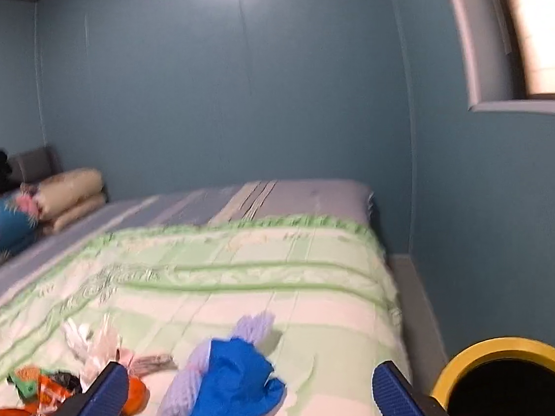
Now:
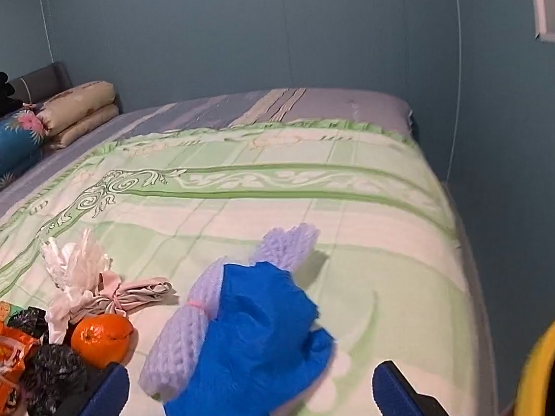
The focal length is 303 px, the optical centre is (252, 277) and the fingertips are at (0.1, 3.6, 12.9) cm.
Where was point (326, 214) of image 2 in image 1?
[283, 302]
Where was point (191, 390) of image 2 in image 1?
[193, 414]
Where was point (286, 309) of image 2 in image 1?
[251, 365]
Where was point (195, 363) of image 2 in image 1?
[195, 399]
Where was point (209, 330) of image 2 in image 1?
[203, 380]
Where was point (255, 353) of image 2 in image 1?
[233, 388]
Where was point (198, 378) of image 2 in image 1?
[198, 406]
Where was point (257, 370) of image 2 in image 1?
[234, 398]
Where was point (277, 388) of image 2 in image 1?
[248, 410]
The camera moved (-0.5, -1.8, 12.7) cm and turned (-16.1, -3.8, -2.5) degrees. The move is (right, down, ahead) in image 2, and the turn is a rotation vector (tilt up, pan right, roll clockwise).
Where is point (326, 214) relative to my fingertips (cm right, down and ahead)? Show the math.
Match in image 1: (283, 302)
Lens distortion: too large to triangulate
Estimated depth ≈ 34.4 cm
Right of the camera ≈ 8.7 cm
Down from the camera ≈ -7.4 cm
From the fingertips = (right, down, depth) - fingertips = (8.7, -7.4, 34.4) - (0.1, 3.6, 12.9) = (8.6, -11.0, 21.5) cm
Between the fingers? no
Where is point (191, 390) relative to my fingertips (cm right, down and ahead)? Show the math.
Match in image 1: (193, 414)
Lens distortion: too large to triangulate
Estimated depth ≈ 16.9 cm
Right of the camera ≈ -3.7 cm
Down from the camera ≈ 6.7 cm
From the fingertips = (right, down, depth) - fingertips = (-3.7, 6.7, 16.9) - (0.1, 3.6, 12.9) = (-3.8, 3.1, 4.0) cm
Between the fingers? no
